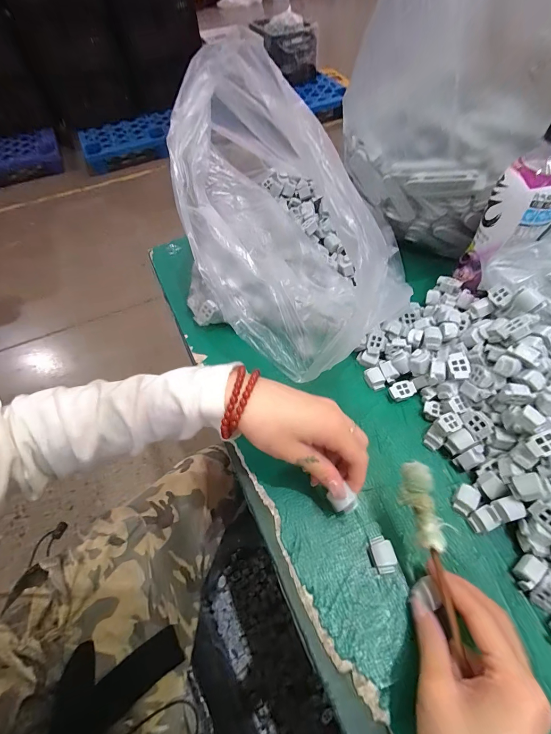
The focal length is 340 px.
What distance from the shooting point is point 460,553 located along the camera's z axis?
0.287 metres

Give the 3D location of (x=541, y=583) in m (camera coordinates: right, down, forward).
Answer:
(0.200, 0.164, 0.257)

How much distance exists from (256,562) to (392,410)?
79.9cm

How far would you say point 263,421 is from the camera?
24.9 cm

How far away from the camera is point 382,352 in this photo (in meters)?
0.388

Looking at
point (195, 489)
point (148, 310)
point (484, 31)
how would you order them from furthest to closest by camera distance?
point (148, 310)
point (195, 489)
point (484, 31)

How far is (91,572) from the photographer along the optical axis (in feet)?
1.386

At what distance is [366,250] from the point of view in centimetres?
27.9

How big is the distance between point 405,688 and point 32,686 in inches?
13.82

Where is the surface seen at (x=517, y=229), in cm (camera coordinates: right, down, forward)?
(24.5, -14.0, 34.6)

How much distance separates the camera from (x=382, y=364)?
1.252 ft

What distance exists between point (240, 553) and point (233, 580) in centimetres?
6.9

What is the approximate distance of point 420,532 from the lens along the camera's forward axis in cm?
24.4

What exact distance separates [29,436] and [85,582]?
0.248 m

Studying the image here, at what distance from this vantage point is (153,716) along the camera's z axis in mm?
390

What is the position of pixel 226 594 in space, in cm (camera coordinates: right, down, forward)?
(-13.2, 61.0, 91.3)

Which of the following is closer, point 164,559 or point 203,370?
point 203,370

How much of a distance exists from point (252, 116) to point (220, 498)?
1.824 feet

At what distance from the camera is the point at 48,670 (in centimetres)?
34.2

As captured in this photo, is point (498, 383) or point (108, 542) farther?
point (108, 542)

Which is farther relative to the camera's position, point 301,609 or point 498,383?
point 498,383

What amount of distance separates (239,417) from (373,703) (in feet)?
0.716

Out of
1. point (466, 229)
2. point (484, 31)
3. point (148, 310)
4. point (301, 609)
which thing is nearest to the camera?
point (301, 609)
